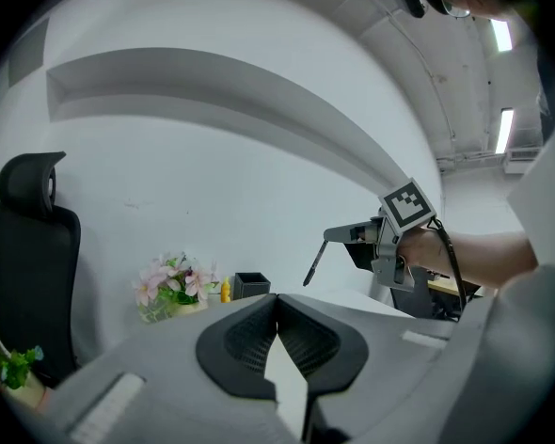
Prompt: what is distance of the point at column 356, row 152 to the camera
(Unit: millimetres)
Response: 661 millimetres

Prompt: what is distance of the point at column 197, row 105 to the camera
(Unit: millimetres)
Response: 359 millimetres

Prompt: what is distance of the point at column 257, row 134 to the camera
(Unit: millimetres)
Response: 456 millimetres

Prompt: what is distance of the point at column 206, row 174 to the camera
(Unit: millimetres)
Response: 392 millimetres

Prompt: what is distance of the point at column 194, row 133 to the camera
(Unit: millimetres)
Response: 366 millimetres

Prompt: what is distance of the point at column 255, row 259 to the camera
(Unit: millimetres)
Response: 465 millimetres

